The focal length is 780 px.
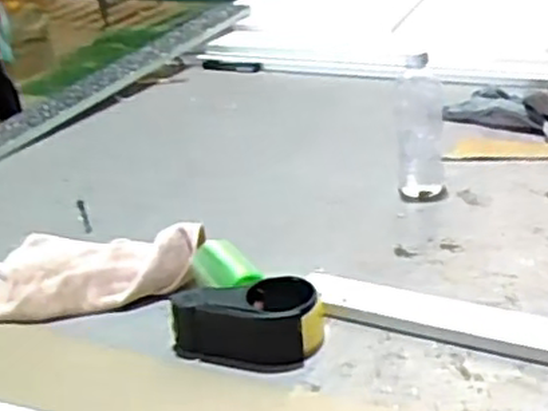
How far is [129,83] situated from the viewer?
54.86 inches

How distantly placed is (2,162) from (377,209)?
574 millimetres

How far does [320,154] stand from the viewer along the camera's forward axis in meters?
1.15

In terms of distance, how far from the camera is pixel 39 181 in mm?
1149

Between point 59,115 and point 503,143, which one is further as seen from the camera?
point 59,115

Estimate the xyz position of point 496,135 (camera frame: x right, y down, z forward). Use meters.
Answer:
(0.341, -0.107, 1.175)

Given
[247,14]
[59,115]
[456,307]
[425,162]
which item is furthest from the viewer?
[247,14]

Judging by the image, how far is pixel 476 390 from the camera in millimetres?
716

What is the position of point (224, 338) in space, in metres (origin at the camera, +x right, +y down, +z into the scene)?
(-0.049, 0.132, 0.782)

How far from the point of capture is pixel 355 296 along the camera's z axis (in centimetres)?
83.6

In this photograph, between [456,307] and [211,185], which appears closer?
[456,307]

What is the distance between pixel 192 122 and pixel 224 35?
10.72 inches

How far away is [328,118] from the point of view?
4.164ft

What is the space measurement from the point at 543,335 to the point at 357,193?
1.204 feet

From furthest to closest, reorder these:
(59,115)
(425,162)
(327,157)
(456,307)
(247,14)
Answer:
(247,14) > (59,115) > (327,157) > (425,162) > (456,307)

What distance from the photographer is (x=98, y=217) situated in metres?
1.06

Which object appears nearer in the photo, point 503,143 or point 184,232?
point 184,232

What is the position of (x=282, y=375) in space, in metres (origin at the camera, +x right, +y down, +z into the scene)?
(0.008, 0.166, 0.761)

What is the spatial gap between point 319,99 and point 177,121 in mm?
247

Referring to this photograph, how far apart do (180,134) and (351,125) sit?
0.908ft

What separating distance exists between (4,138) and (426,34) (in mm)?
932

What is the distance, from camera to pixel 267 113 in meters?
1.33

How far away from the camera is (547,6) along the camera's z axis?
1690 mm
